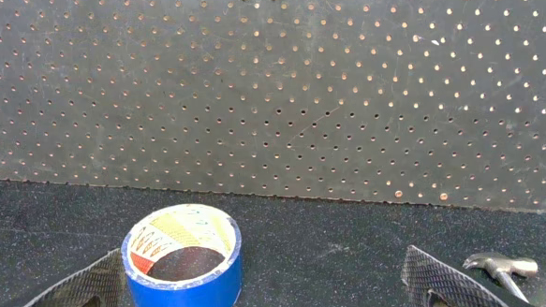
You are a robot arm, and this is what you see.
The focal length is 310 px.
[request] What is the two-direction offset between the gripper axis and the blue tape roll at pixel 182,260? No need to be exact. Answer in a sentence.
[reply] In the plane at right angles to the fingers, the tool must move to align with the blue tape roll at pixel 182,260 by 79 mm left and 145 mm down.
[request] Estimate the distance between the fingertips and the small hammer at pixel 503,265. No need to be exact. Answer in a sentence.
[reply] The distance from the fingertips to the small hammer at pixel 503,265 is 277 mm.
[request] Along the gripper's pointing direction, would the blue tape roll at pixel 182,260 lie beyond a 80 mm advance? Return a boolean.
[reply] true
